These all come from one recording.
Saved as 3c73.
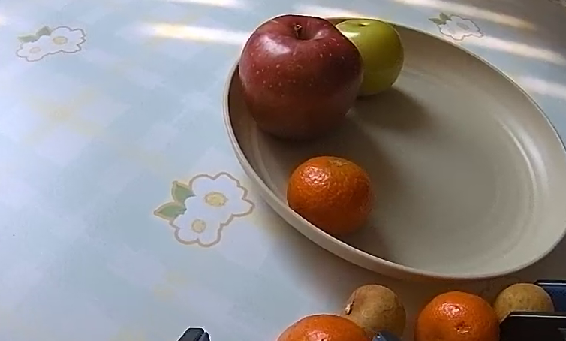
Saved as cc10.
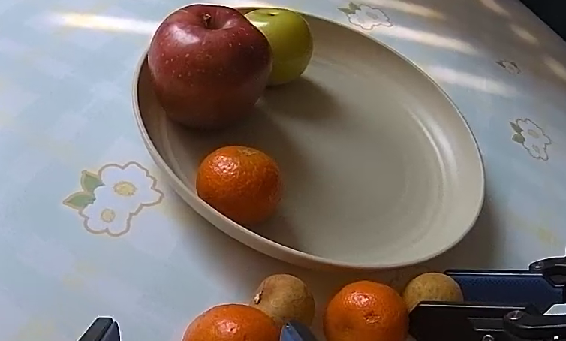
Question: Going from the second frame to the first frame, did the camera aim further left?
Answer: yes

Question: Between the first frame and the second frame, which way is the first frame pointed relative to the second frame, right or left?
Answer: left

